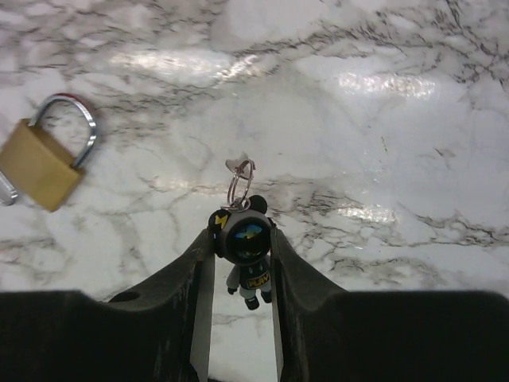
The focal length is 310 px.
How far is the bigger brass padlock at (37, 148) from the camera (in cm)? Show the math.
True span ≈ 6.7 cm
Edge pixels: (12, 132), (82, 177)
Apparent span = √((82 − 12)² + (177 − 132)²) = 83 px
Distance = focal length × true span / apparent span = 310 × 6.7 / 83 = 25.0 cm
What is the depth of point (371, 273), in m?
0.251
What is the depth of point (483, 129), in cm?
20.8
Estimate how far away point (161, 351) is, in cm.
5.8
